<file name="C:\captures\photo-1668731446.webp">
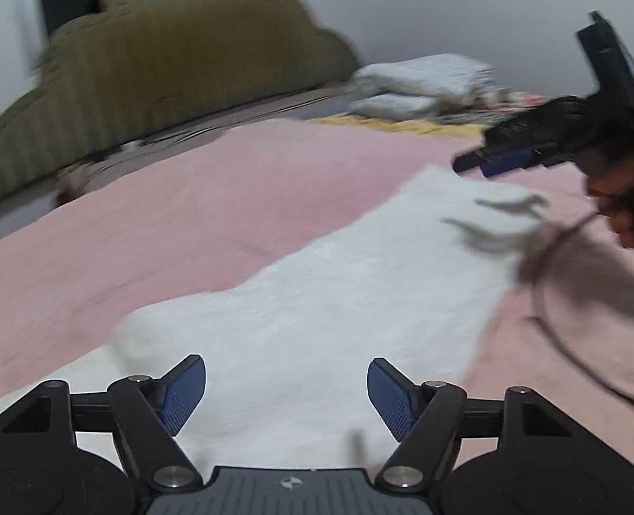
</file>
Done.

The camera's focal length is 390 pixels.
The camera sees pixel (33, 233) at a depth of 53.0 cm.
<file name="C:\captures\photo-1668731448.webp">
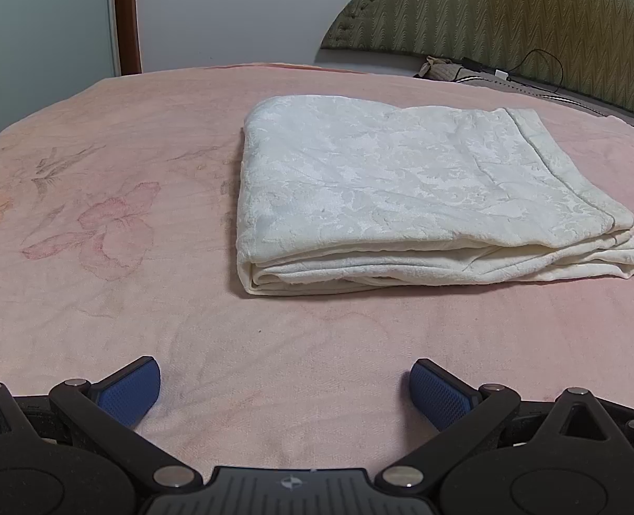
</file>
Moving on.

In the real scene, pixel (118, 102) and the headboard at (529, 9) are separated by 157.9 cm, point to point.
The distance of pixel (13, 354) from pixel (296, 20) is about 156.4 cm.
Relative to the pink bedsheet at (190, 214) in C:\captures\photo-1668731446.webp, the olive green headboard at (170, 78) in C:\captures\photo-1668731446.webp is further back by 96.2 cm.
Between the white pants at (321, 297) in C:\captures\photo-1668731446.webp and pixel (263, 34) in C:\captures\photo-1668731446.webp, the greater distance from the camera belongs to pixel (263, 34) in C:\captures\photo-1668731446.webp.
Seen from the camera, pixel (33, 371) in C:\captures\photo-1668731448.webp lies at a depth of 11.9 cm.
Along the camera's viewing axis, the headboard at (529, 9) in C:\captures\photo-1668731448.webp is 118.7 cm out.
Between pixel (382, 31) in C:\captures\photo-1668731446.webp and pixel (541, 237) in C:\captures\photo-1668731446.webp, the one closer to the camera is pixel (541, 237) in C:\captures\photo-1668731446.webp.
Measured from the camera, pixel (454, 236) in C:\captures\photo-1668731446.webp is 34.9 cm away.
